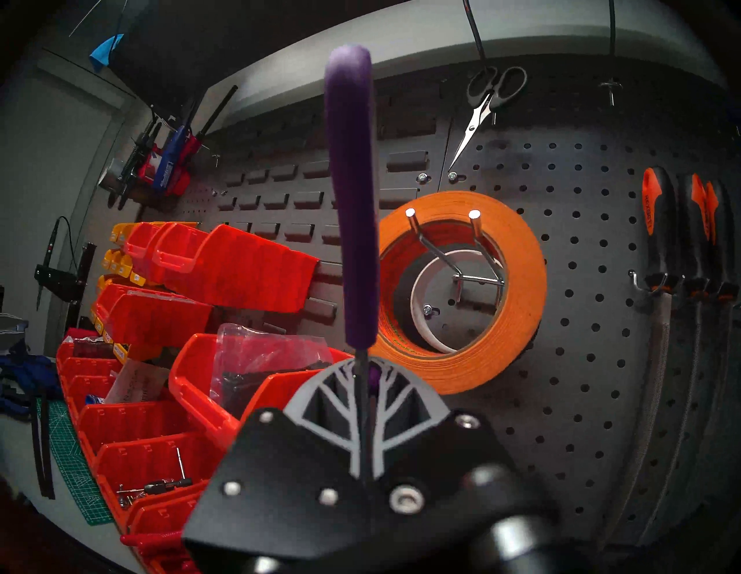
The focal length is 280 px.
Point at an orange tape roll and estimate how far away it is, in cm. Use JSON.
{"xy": [464, 369], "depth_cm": 13.9}
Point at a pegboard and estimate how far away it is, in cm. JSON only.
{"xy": [564, 158], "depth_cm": 25.0}
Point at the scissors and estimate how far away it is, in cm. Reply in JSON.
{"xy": [487, 100], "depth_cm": 24.7}
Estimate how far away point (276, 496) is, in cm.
5.2
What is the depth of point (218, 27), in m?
0.507
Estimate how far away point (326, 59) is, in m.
0.678
